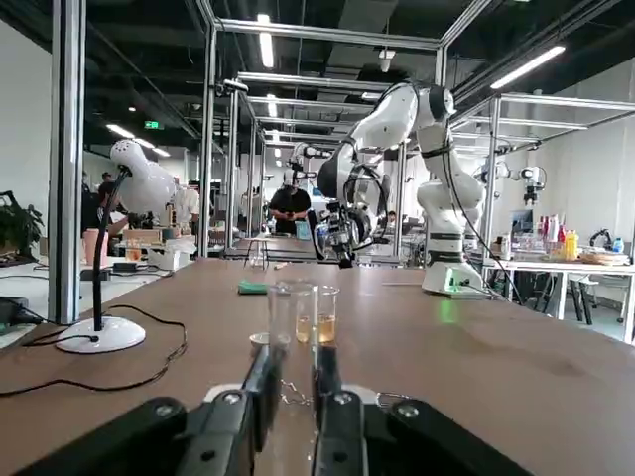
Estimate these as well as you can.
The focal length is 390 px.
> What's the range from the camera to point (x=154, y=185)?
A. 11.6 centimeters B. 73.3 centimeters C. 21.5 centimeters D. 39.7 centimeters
B
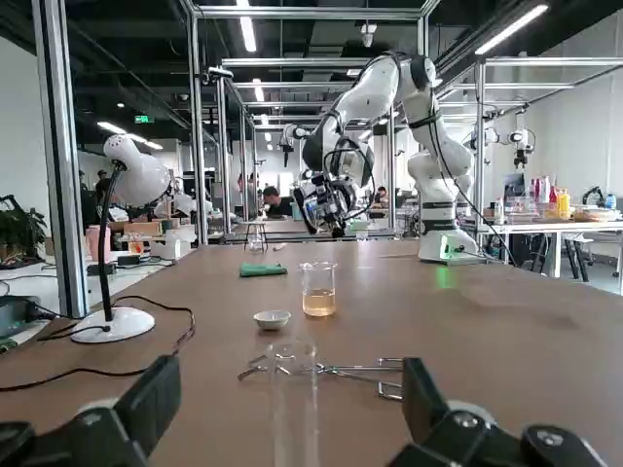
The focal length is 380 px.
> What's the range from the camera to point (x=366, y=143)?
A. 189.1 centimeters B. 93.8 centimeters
B
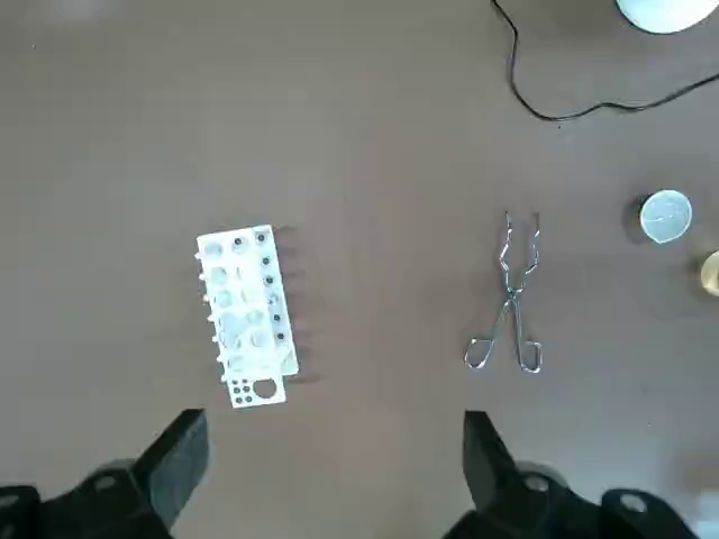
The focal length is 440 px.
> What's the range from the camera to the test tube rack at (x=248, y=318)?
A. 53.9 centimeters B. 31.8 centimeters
A
